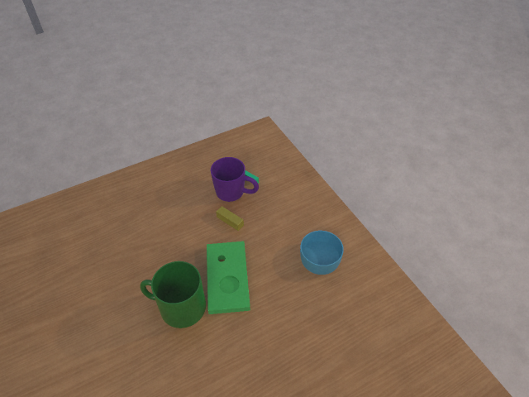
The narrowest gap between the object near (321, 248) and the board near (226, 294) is 10.4 cm.
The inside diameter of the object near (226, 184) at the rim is 6.7 cm.
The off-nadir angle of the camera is 41 deg.
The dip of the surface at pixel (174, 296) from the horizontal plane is 0 deg.
